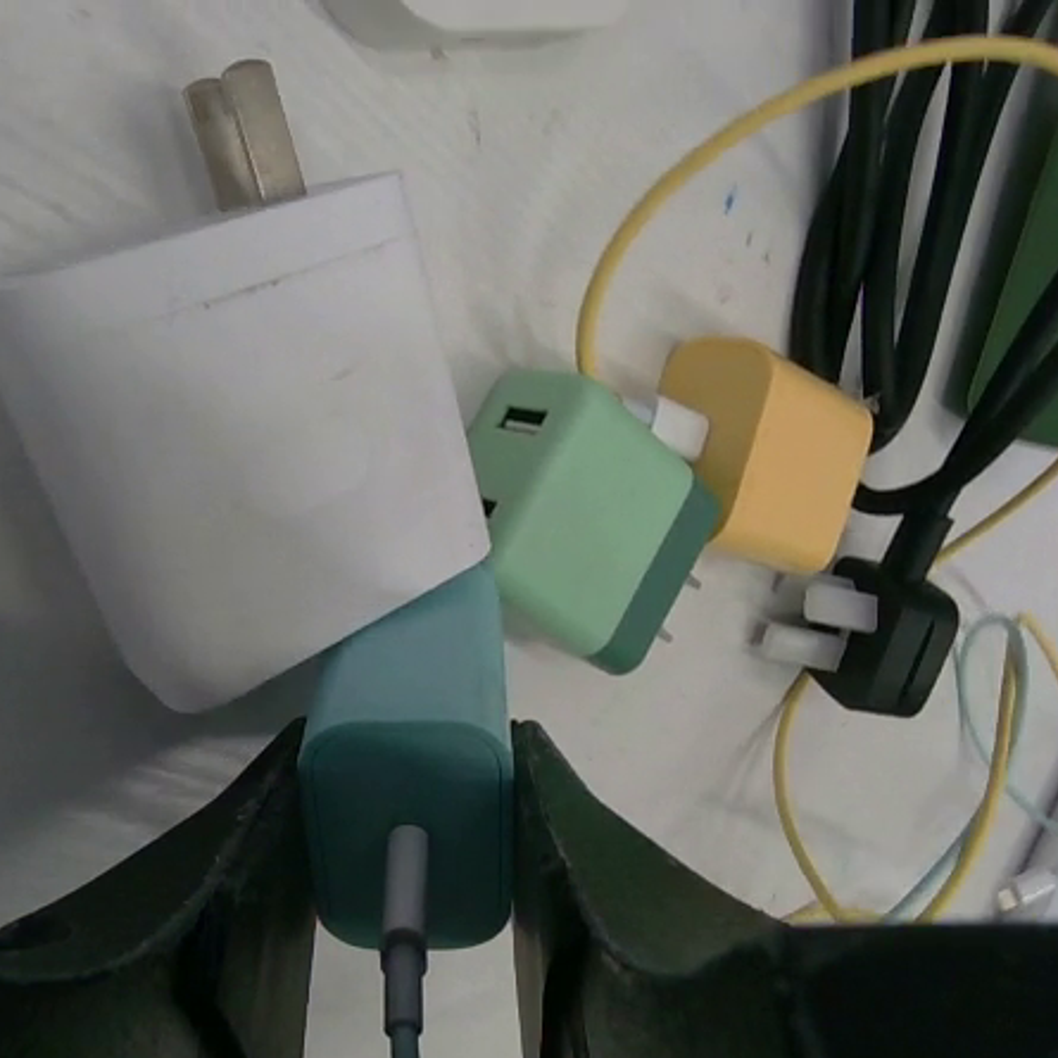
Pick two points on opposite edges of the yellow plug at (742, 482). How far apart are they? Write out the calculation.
Actual size ≈ 4.0 cm
Endpoints: (721, 551), (783, 356)
Size in the image = √((783 − 721)² + (551 − 356)²) = 205 px
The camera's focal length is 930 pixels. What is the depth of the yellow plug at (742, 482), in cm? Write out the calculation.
Distance = focal length × actual size ÷ size in the image = 930 × 4.0 ÷ 205 = 18.1 cm
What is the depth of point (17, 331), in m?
0.103
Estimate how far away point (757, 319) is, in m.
0.212
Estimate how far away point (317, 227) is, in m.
0.116
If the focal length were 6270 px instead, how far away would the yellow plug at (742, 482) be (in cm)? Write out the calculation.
Distance = focal length × actual size ÷ size in the image = 6270 × 4.0 ÷ 205 = 122.3 cm
